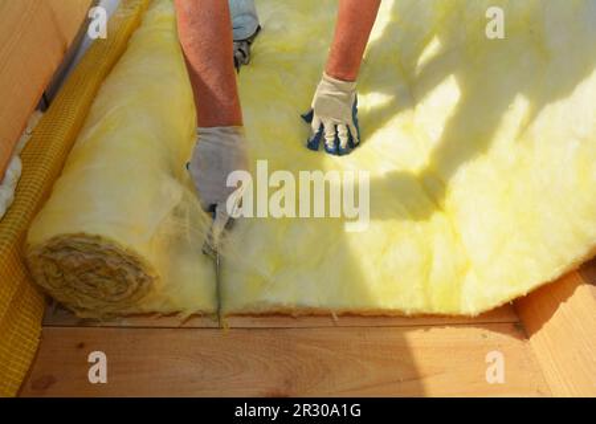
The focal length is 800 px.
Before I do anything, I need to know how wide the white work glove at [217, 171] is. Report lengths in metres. 0.10 m
